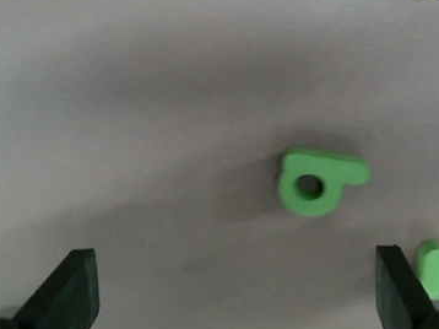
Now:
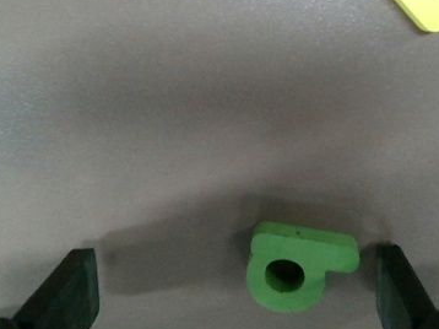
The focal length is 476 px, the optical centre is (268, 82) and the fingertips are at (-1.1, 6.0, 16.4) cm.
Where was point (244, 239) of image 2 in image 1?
[276, 159]
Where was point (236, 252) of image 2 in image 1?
[270, 169]
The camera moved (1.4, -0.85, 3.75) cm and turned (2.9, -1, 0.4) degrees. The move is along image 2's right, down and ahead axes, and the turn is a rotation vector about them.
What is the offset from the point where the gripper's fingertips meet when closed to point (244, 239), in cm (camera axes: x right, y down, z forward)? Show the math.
Same point in image 1: (276, 159)
Lens distortion: small
With the camera's turn undone = (276, 159) rotated by (-2.9, 1, -0.4) degrees = (285, 184)
Shift in y = 184 - 239 = -55 px
Pixels from centre = 184 - 82 = 102 px
Depth = (focal length * move down - pixels from centre * move ahead) / shift = (476 * (-0.85) - 102 * 3.75) / (-55) = (-404.6 - 382.5) / (-55) = -787.1 / (-55) = 14.3 cm
Right of the camera = (x - centre x) * depth / focal length = (244 - 268) * 14.3 / 476 = -0.7 cm
Down from the camera = (y - centre y) * depth / focal length = (239 - 82) * 14.3 / 476 = 4.7 cm
From the fingertips = (right, down, depth) - fingertips = (-0.7, 4.7, 14.3) - (-1.1, 6.0, 16.4) = (0.4, -1.3, -2.1) cm
Between the fingers? maybe
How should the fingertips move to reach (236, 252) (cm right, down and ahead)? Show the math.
Same point in image 1: (270, 169)
Lens distortion: small
With the camera's turn undone = (270, 169) rotated by (-2.9, 1, -0.4) degrees = (279, 194)
Shift in y = 194 - 252 = -58 px
Pixels from centre = 194 - 82 = 112 px
Depth = (focal length * move down - pixels from centre * move ahead) / shift = (476 * (-0.85) - 112 * 3.75) / (-58) = (-404.6 - 420) / (-58) = -824.6 / (-58) = 14.2 cm
Right of the camera = (x - centre x) * depth / focal length = (236 - 268) * 14.2 / 476 = -1.0 cm
Down from the camera = (y - centre y) * depth / focal length = (252 - 82) * 14.2 / 476 = 5.1 cm
From the fingertips = (right, down, depth) - fingertips = (-1.0, 5.1, 14.2) - (-1.1, 6.0, 16.4) = (0.1, -0.9, -2.2) cm
Between the fingers? maybe
